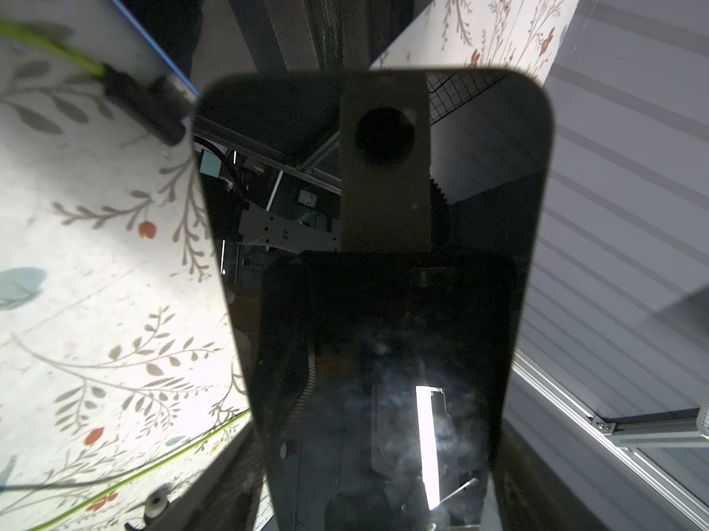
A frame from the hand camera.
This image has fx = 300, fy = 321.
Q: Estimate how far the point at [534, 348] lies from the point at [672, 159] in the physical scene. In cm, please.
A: 50.0 cm.
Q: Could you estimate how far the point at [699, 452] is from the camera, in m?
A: 0.485 m.
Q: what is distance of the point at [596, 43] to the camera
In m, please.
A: 0.287 m.
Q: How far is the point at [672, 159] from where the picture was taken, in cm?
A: 29.3 cm.
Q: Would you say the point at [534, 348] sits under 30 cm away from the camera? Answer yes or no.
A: No.
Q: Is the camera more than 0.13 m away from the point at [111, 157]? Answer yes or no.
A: No.
